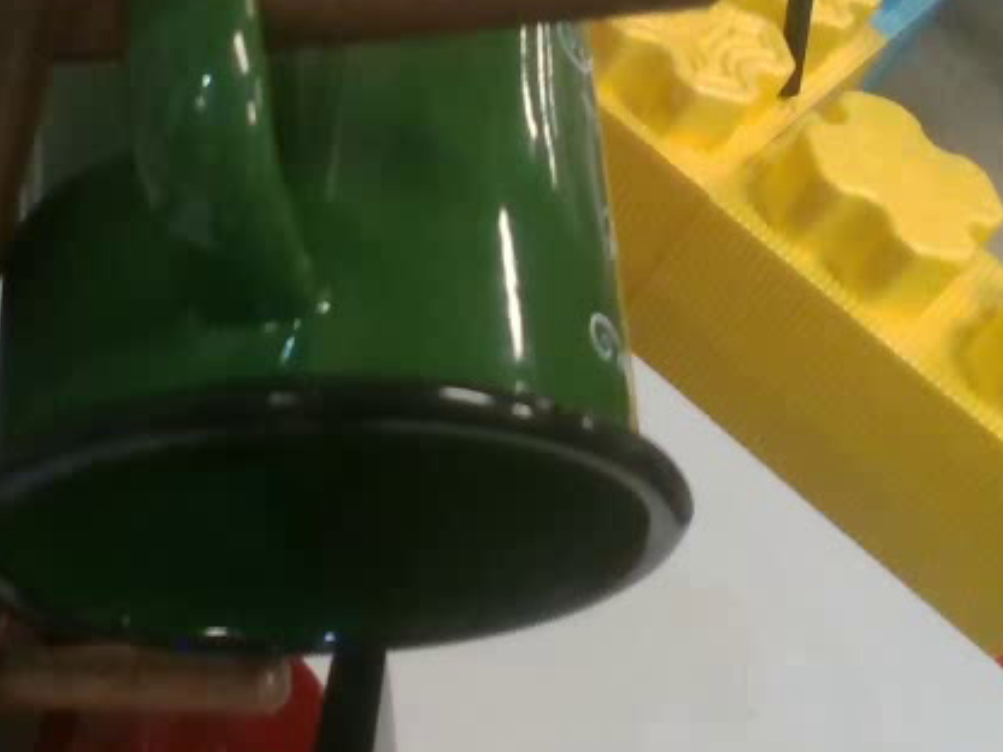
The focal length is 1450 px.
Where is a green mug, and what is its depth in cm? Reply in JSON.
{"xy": [312, 386], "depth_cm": 14.1}
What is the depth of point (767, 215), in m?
0.834
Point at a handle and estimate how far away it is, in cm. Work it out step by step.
Location: (206, 145)
Edge pixels: (130, 100), (267, 85)
Span in the image = sqrt((267 - 130)^2 + (100 - 85)^2) = 138 px
Actual span ≈ 1.3 cm
Distance from the camera = focal length * actual span / span in the image = 1450 * 1.3 / 138 = 13.7 cm
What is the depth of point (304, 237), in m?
0.150
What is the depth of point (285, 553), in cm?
20.8
